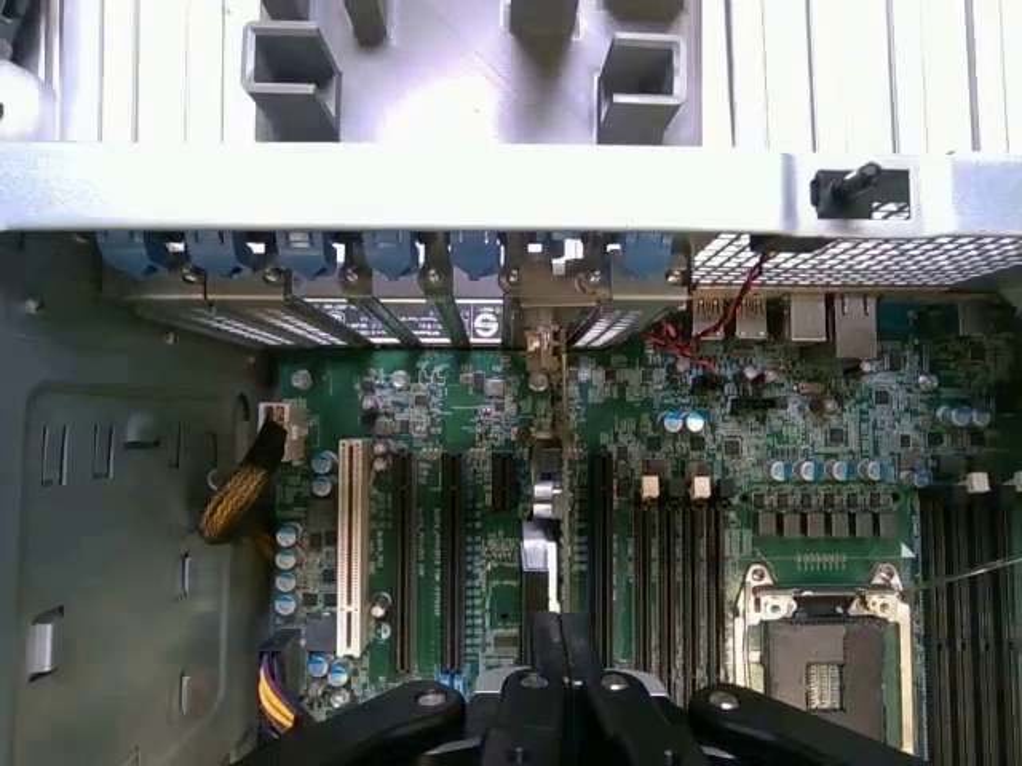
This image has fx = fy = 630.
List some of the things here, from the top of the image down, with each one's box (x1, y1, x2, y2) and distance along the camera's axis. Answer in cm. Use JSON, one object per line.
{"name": "blue plastic clip", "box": [96, 231, 174, 279], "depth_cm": 14.5}
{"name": "blue plastic clip", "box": [276, 231, 337, 279], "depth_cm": 14.7}
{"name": "blue plastic clip", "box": [362, 231, 418, 281], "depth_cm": 14.8}
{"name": "blue plastic clip", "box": [450, 231, 501, 281], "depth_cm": 14.9}
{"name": "blue plastic clip", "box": [185, 231, 256, 278], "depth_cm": 14.7}
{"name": "blue plastic clip", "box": [621, 231, 672, 278], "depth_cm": 14.9}
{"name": "red wire", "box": [647, 252, 771, 372], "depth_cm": 26.0}
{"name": "green motherboard", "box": [275, 305, 1022, 752], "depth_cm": 26.2}
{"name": "yellow wire bundle", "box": [200, 418, 286, 544], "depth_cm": 19.6}
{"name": "black memory slot", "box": [588, 452, 615, 667], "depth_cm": 26.1}
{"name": "black memory slot", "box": [490, 452, 517, 515], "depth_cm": 26.4}
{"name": "black memory slot", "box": [439, 453, 466, 673], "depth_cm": 26.2}
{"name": "black memory slot", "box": [391, 453, 418, 673], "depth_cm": 26.2}
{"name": "black memory slot", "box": [920, 488, 1022, 766], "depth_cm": 26.4}
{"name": "black memory slot", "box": [658, 496, 680, 697], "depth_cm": 26.0}
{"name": "black memory slot", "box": [632, 503, 653, 672], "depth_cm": 26.4}

